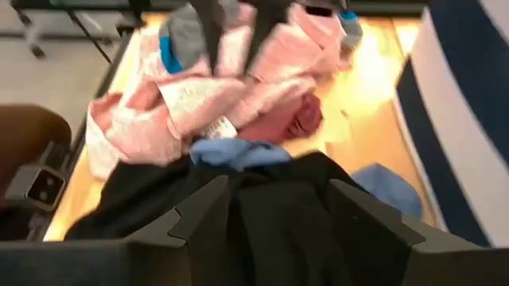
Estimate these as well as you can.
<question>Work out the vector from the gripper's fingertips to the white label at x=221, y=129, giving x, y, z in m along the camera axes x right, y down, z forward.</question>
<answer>(-0.059, -0.040, 0.257)</answer>
